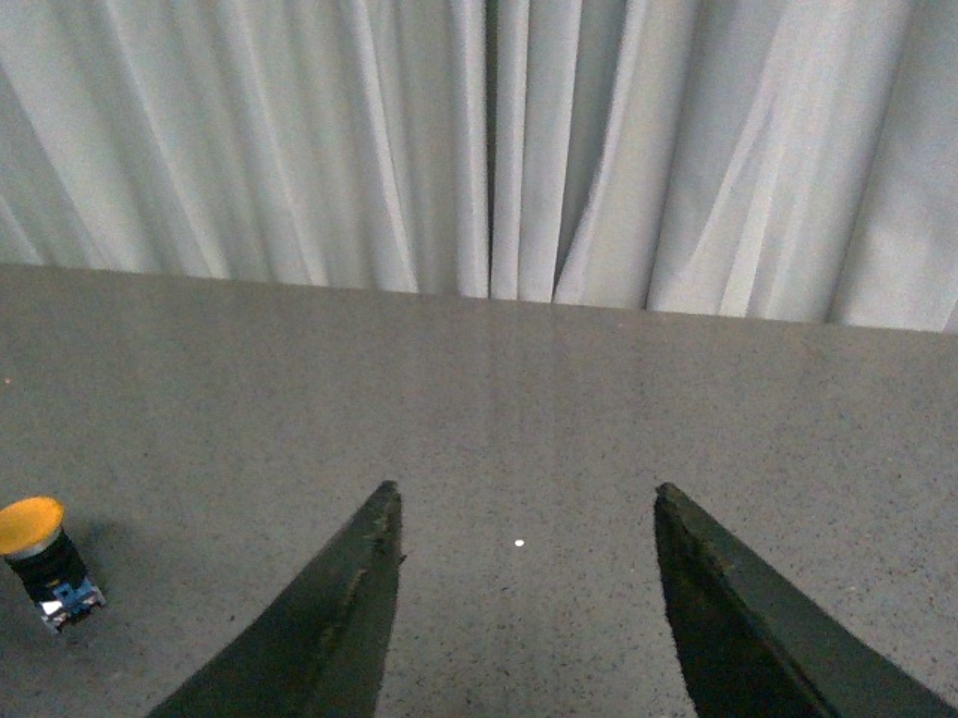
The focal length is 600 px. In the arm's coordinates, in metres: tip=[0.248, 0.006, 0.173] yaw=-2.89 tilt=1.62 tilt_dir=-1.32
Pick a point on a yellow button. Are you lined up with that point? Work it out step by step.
Yellow button: at (27, 519)
Going straight down, the gripper lands: below the picture
Gap right in the picture: about -0.258 m
Gap up in the picture: about 0.165 m
Picture right, in the arm's axes = (cos(yaw), sin(yaw)) = (cos(-2.89), sin(-2.89)) = (-0.969, -0.249)
Picture up, in the arm's axes = (-sin(yaw), cos(yaw)) = (0.249, -0.969)
Move = gap right * picture right + gap up * picture up = -0.258 * (-0.969, -0.249) + 0.165 * (0.249, -0.969) = (0.291, -0.096) m
Goal = tip + move = (0.248, 0.006) + (0.291, -0.096) = (0.539, -0.090) m
Distance to move = sqrt(0.291^2 + (-0.096)^2) = 0.306 m
Lined up (within 0.02 m)? 0.306 >= 0.02, so no
